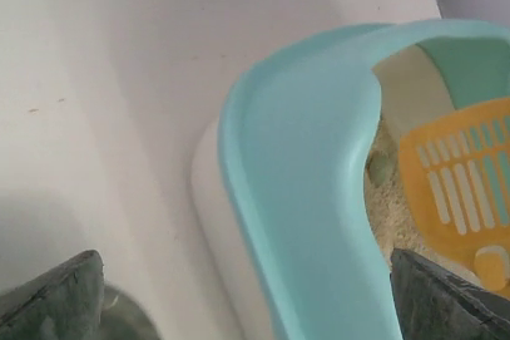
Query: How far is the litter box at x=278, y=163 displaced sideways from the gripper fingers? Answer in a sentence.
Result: The TCP must translate sideways to align with the litter box at x=278, y=163, by 1.9 centimeters to the right.
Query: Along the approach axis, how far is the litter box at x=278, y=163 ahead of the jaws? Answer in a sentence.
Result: Depth-wise, along the approach, the litter box at x=278, y=163 lies in front of the fingers by 13.4 centimeters.
